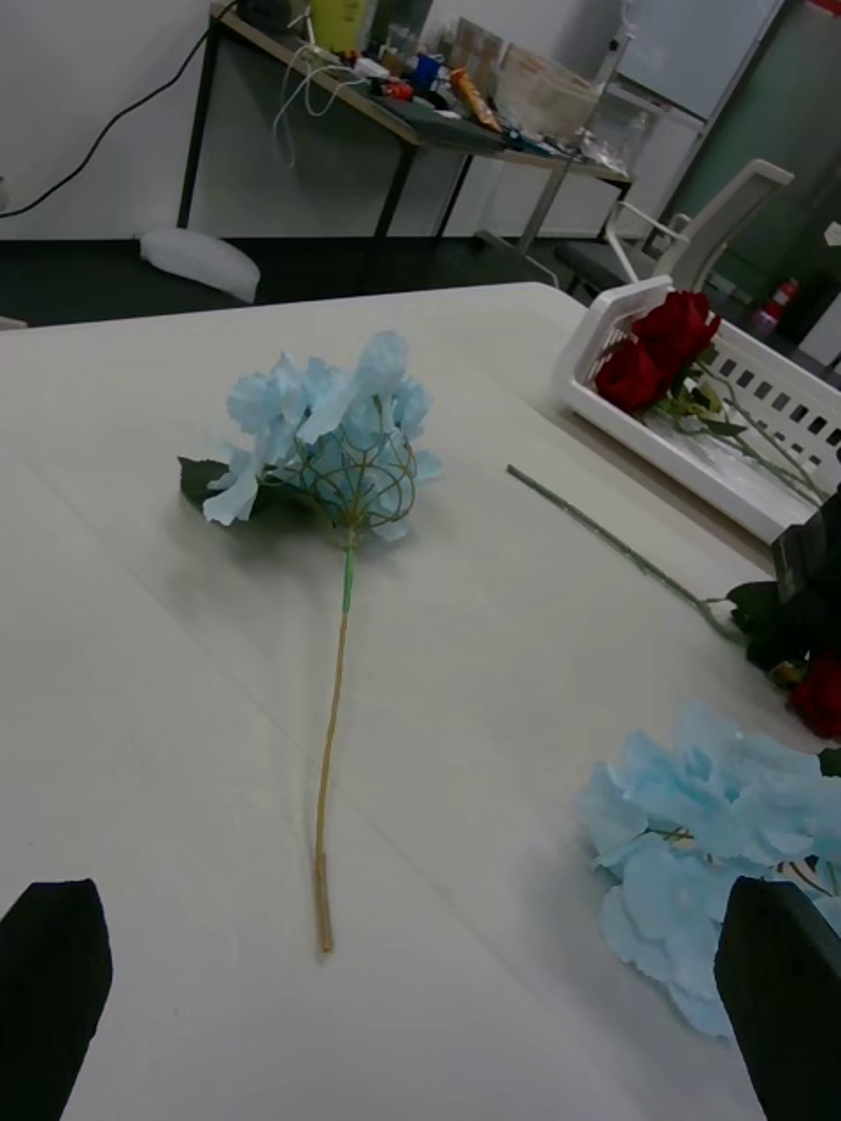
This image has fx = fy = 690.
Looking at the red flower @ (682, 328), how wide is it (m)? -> The red flower @ (682, 328): about 0.067 meters.
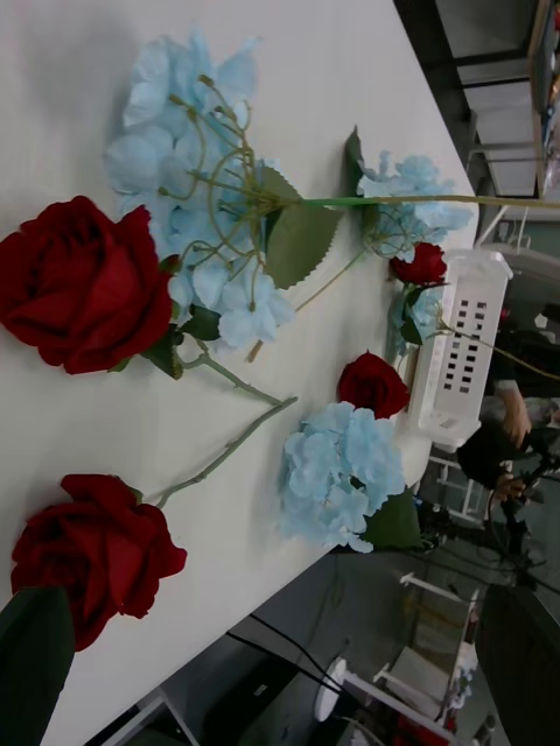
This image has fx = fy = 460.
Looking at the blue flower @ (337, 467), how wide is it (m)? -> The blue flower @ (337, 467): about 0.119 meters.
